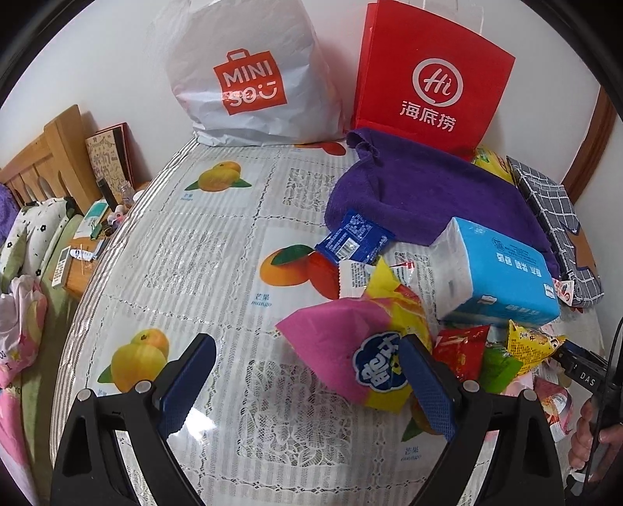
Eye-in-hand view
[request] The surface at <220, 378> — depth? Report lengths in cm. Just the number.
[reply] 15.5
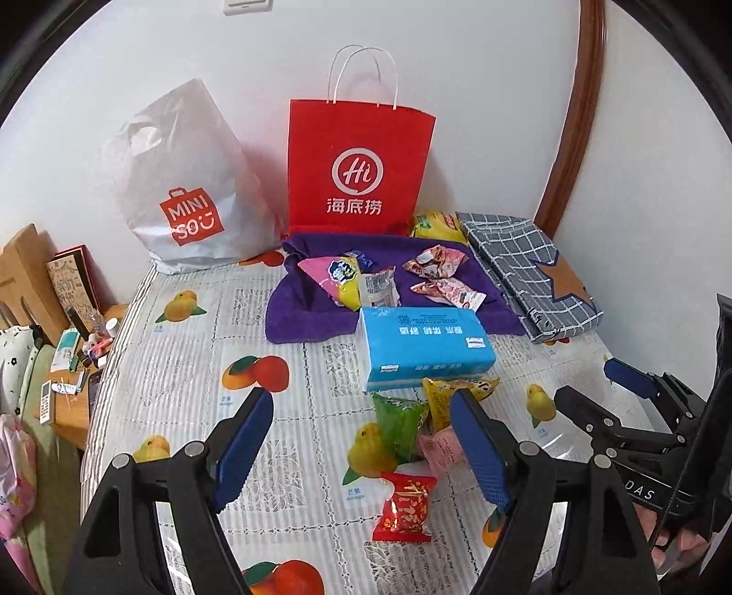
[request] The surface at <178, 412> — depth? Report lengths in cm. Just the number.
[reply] 26.0
